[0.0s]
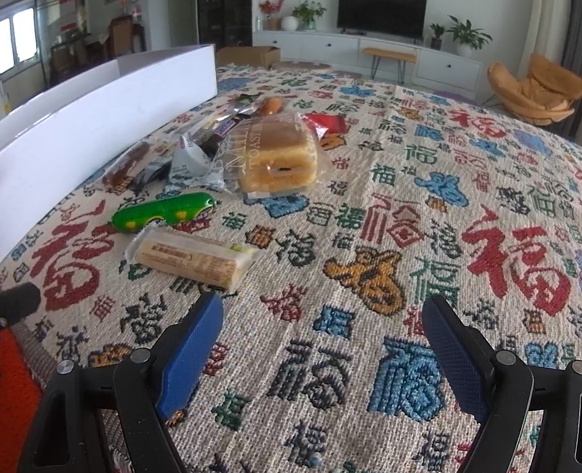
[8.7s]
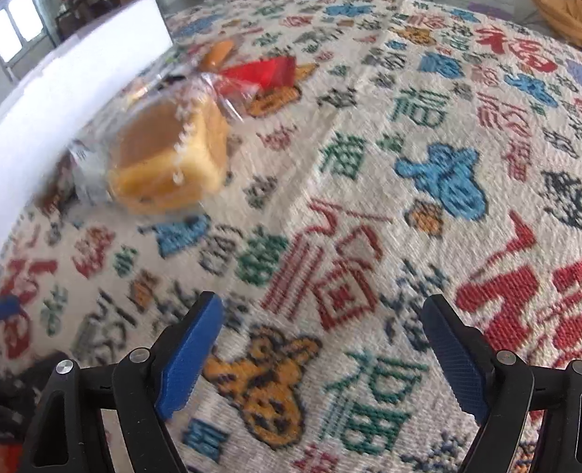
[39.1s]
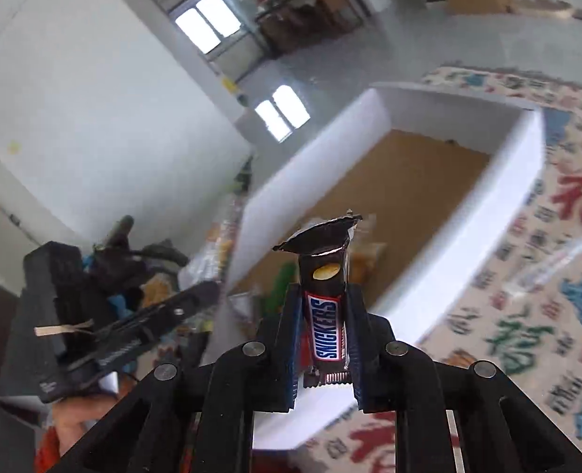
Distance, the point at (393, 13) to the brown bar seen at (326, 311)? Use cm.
402.4
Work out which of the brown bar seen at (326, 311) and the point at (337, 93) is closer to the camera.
brown bar seen at (326, 311)
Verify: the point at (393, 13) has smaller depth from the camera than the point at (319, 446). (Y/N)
N.
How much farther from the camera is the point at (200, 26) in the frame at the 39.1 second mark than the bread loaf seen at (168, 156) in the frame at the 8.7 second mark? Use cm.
348.0
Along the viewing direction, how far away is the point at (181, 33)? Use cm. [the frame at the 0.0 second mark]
313.5
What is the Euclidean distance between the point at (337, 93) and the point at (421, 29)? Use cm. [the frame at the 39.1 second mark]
111.9
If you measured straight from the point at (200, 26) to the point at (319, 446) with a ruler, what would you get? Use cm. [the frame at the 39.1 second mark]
513.8
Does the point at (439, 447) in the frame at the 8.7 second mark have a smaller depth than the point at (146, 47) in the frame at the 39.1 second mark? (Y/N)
Y.
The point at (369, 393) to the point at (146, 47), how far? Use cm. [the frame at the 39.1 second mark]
204.9
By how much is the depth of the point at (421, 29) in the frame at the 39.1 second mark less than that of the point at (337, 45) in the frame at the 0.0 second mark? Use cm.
37.6
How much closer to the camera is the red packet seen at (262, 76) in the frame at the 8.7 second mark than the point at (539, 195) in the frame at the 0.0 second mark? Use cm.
5.8
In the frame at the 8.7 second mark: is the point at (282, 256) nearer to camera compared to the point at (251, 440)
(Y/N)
N.
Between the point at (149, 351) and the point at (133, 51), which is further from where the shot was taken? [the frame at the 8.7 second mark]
point at (133, 51)
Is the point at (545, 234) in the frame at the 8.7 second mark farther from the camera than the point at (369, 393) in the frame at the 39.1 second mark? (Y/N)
Y.
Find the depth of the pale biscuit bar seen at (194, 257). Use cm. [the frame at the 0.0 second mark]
19.5
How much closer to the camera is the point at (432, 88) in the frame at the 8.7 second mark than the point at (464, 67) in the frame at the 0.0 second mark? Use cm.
178.1
